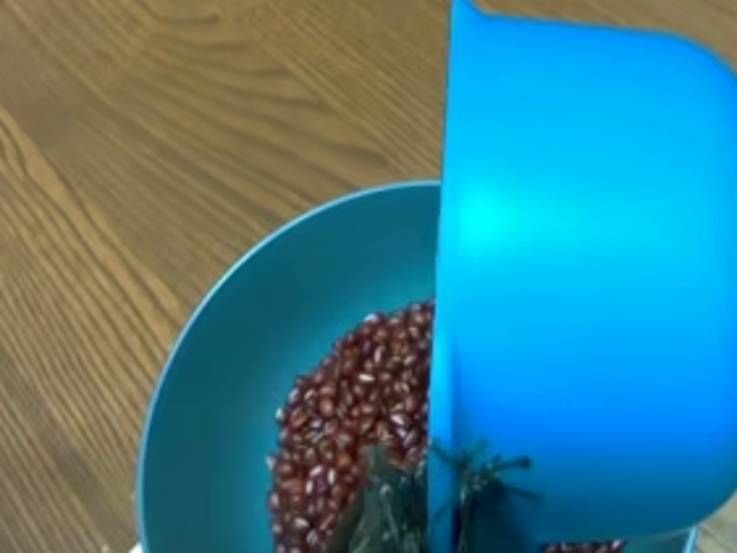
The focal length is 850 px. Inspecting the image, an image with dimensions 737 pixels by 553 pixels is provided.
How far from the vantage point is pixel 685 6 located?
0.412m

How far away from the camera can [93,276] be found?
43.0 centimetres

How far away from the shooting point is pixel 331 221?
295 millimetres

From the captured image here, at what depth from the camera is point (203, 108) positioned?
45.9 centimetres

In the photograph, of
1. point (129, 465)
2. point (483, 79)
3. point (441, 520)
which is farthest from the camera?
point (129, 465)

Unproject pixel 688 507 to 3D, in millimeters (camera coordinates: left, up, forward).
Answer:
(-43, -31, 112)

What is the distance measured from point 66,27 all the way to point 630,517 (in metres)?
0.485

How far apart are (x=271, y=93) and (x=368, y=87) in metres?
0.053

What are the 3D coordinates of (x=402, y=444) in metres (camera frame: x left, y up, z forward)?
(-0.013, -0.057, 0.301)

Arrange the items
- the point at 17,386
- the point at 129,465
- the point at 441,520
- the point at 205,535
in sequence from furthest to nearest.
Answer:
1. the point at 17,386
2. the point at 129,465
3. the point at 205,535
4. the point at 441,520

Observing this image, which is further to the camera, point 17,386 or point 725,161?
point 17,386

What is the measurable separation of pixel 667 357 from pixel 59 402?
0.356m

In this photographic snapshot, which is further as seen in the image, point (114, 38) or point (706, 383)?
point (114, 38)

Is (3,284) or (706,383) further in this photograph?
(3,284)

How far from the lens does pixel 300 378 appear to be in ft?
1.075

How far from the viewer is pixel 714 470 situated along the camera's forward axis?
10.8 centimetres

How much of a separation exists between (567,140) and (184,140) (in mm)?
374

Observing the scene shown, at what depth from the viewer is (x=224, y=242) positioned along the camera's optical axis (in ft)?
1.380

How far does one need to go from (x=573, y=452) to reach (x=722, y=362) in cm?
2.1

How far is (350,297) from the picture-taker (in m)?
0.325

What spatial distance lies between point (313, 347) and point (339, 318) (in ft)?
0.048

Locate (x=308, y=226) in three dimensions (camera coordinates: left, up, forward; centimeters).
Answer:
(2.0, 1.8, 29.5)

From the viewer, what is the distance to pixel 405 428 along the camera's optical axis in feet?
0.993
